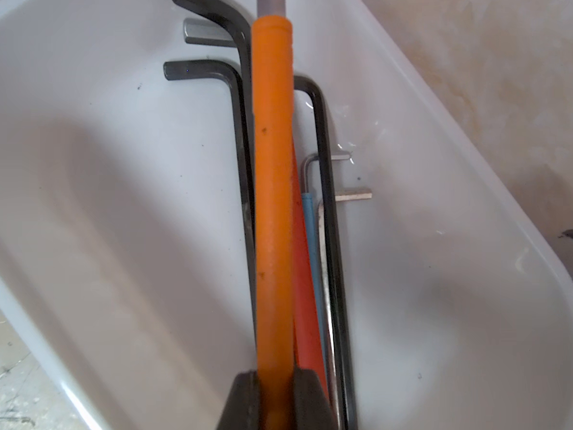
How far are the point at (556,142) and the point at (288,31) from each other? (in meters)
0.226 meters
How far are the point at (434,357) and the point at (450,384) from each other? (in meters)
0.017 meters
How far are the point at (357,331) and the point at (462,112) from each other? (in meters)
0.148 meters
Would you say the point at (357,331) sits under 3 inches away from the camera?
no
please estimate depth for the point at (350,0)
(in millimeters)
141 millimeters
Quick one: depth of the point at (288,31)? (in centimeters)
9.3 centimeters
